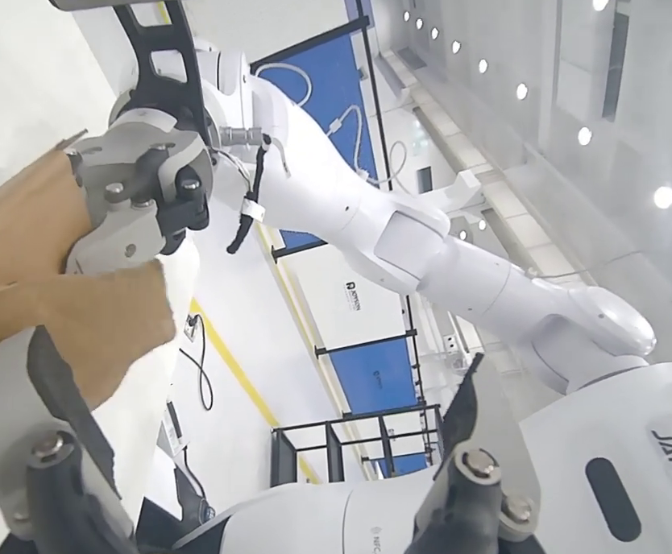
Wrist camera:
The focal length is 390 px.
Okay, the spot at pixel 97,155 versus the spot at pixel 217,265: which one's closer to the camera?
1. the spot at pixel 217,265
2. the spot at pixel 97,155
2
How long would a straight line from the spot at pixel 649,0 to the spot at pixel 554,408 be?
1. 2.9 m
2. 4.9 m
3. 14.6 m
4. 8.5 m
2
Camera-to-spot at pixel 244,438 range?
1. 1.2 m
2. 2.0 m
2
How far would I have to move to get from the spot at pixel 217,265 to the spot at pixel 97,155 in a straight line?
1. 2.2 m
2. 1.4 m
1
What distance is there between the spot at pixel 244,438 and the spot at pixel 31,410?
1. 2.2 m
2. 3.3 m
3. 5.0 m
1
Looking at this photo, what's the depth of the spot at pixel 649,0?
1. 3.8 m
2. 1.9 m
1
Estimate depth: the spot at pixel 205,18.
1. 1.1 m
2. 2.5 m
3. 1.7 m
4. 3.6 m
2
